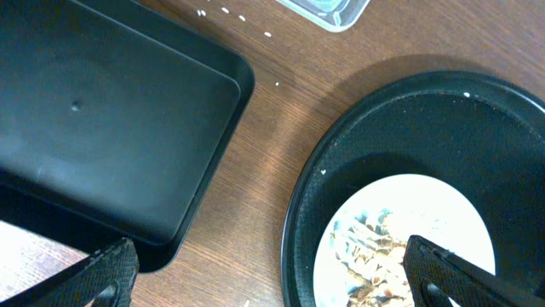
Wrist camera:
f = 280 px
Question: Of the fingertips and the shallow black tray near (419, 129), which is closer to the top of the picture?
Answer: the shallow black tray near (419, 129)

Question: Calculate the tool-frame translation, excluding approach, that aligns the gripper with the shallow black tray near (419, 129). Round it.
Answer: right 15 centimeters; down 3 centimeters

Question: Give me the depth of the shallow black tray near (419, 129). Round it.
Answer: 29 centimeters

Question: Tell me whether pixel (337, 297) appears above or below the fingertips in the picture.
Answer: below

